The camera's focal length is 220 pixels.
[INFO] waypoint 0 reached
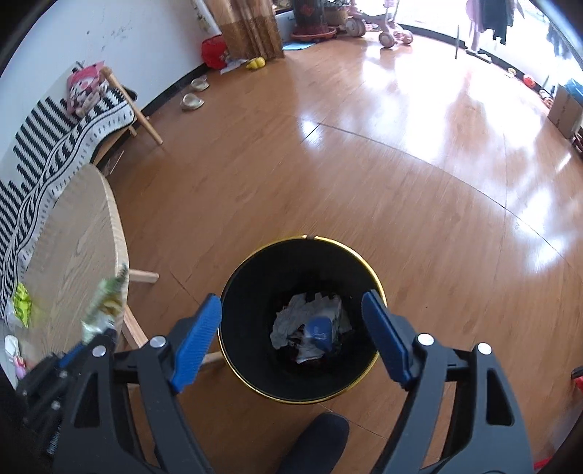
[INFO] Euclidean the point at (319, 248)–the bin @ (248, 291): 5.8 inches
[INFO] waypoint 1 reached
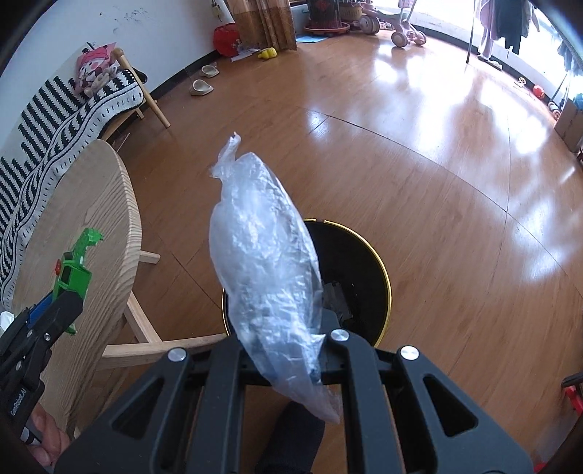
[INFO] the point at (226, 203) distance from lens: 3.5 inches
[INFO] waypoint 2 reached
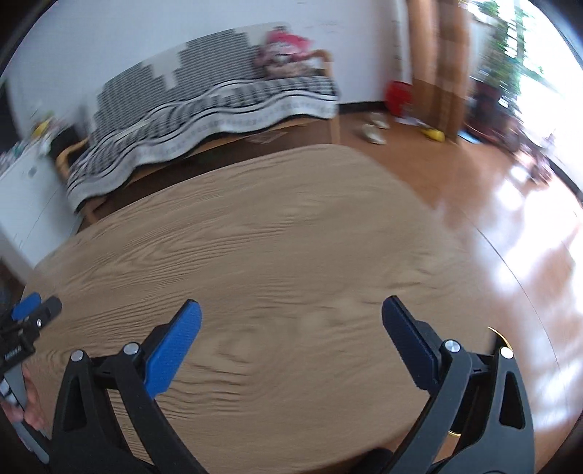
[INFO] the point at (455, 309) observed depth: 7.9 inches
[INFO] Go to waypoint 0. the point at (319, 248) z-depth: 13.4 inches
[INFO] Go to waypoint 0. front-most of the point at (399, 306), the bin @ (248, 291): The bin @ (248, 291)
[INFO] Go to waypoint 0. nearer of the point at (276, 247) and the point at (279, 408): The point at (276, 247)
